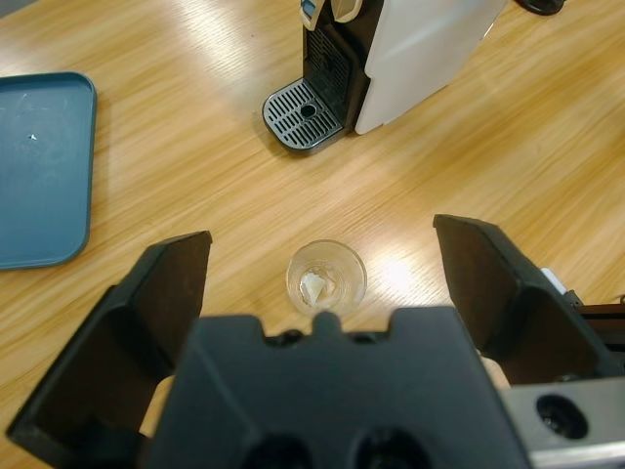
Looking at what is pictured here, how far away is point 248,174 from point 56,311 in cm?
25.3

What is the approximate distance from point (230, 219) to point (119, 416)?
285mm

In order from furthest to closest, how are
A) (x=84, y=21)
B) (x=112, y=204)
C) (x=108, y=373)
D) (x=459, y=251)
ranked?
(x=84, y=21)
(x=112, y=204)
(x=459, y=251)
(x=108, y=373)

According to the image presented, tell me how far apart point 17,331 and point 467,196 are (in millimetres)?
540

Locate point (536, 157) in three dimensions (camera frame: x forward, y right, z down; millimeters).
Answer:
(406, 307, -135)

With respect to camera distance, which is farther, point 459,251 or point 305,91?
point 305,91

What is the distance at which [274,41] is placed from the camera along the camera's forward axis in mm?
398

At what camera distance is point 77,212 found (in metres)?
0.321

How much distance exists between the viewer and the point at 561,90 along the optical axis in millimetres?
438

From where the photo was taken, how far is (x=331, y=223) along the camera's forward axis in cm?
35.4

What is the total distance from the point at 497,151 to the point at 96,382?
0.480 m

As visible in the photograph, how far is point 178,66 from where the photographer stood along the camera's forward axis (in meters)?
0.373

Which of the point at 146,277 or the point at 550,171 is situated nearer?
the point at 146,277

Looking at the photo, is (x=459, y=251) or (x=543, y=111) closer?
(x=459, y=251)

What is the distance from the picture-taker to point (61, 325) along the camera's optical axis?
0.298 meters

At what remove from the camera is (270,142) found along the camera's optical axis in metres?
0.367

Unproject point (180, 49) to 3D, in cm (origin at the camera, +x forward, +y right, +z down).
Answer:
(37.9, -18.4, -26.9)

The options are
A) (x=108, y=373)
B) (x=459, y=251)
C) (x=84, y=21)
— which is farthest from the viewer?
(x=84, y=21)

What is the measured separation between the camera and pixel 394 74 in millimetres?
292

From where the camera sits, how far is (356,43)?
0.832ft

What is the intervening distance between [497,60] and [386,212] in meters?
0.314

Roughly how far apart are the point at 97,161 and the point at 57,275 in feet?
0.446

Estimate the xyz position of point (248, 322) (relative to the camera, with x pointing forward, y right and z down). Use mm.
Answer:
(60, -15, 14)
